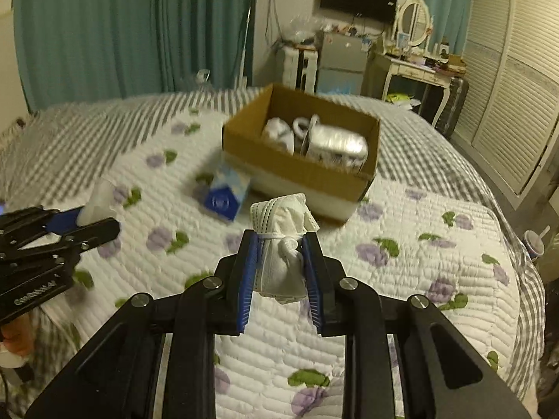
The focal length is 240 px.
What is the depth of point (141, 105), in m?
0.546
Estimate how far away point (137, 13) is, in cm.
125.3
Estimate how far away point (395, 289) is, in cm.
23.7
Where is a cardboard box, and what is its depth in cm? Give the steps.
Pixel: (334, 192)
Opposite edges: (228, 120), (374, 177)
Apparent size = √((374 − 228)² + (177 − 120)²) = 157 px
Physical size ≈ 21.1 cm
Depth = focal length × physical size / apparent size = 240 × 21.1 / 157 = 32.3 cm
